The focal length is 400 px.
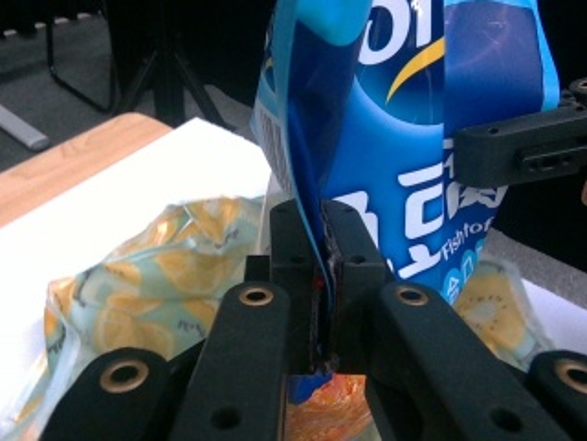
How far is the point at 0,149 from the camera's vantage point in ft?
4.247

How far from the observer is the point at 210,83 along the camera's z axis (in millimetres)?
1508

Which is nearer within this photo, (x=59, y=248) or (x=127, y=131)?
(x=59, y=248)

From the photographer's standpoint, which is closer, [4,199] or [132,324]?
[132,324]

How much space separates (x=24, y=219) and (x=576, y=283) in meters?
1.356

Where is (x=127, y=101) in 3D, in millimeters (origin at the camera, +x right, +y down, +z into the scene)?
(-566, -403, 1325)

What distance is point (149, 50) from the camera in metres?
1.320

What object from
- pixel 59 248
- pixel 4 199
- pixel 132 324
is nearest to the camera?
pixel 132 324

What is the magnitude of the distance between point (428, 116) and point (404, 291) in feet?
0.165

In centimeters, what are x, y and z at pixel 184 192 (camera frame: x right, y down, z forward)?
(-10.3, -2.7, 37.2)

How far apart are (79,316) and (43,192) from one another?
0.215 metres

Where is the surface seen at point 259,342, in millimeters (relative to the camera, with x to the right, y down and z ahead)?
(-5, 19, 60)

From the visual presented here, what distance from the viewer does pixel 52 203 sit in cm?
33.3

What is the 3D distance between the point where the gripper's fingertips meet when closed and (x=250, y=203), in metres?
0.179

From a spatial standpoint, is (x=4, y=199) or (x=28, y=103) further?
(x=28, y=103)

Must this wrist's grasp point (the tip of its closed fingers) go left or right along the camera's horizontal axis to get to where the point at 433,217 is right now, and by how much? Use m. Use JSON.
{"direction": "right", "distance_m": 0.038}

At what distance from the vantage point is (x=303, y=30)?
0.071 meters

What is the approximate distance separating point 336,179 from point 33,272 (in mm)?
274

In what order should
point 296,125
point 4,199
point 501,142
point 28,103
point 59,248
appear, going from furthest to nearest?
point 28,103, point 4,199, point 59,248, point 501,142, point 296,125

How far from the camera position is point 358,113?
9.7 cm

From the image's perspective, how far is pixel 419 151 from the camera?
108 mm

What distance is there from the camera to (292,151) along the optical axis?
8.1cm

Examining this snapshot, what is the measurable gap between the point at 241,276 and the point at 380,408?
0.719 ft

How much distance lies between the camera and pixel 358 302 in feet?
0.263

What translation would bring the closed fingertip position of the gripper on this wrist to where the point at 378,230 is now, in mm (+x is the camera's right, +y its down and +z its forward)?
(21, -5, 3)

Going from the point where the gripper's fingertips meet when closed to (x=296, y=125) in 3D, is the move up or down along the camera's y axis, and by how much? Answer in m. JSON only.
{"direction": "up", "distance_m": 0.026}

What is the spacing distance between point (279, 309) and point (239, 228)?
0.710 ft
